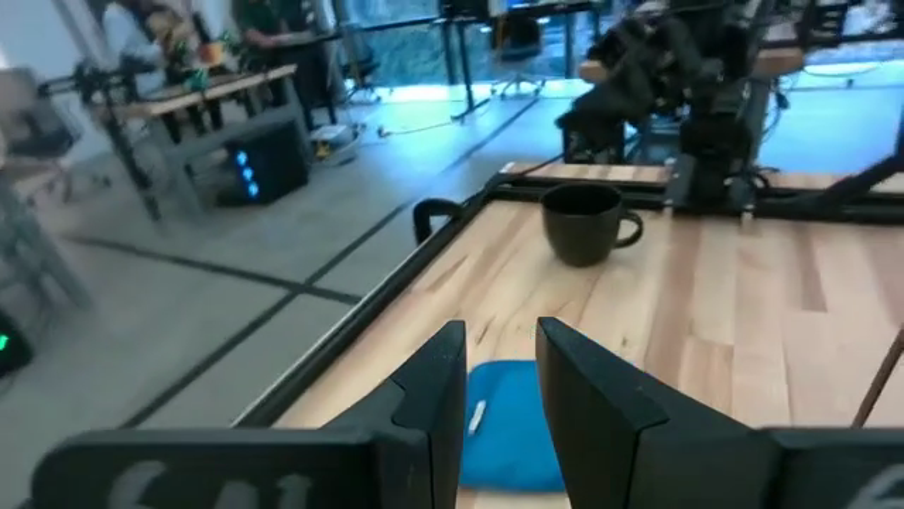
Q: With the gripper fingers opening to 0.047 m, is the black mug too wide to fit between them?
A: yes
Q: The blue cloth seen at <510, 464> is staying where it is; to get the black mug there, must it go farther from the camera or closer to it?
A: closer
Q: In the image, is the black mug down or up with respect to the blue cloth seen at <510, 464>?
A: up
